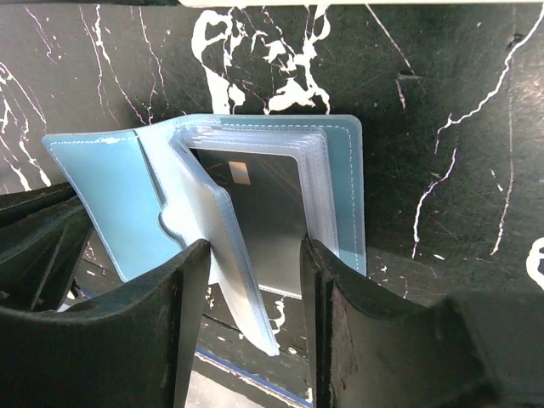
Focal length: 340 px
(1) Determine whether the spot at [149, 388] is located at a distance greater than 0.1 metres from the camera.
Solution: no
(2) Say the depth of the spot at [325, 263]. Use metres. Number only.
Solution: 0.108
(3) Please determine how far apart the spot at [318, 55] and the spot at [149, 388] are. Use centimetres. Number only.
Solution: 10.8
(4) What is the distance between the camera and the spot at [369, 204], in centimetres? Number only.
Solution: 13.9
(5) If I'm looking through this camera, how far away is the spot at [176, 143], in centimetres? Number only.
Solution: 14.3
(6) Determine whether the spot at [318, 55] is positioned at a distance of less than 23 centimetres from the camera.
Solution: yes
